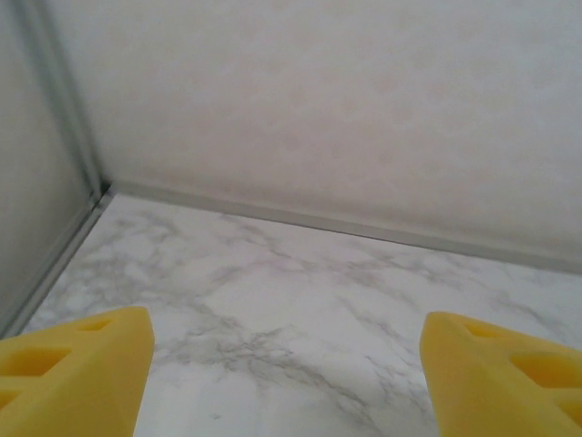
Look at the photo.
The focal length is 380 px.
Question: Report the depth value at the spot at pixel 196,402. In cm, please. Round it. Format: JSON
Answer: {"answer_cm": 39}

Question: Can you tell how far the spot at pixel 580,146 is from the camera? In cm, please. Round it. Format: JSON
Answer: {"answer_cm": 44}

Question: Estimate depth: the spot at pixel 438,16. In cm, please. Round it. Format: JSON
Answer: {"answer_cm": 36}

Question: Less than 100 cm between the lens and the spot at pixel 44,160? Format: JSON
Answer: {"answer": true}

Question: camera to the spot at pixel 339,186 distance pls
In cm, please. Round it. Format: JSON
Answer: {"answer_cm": 55}

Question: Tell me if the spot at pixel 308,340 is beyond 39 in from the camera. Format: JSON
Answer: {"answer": false}

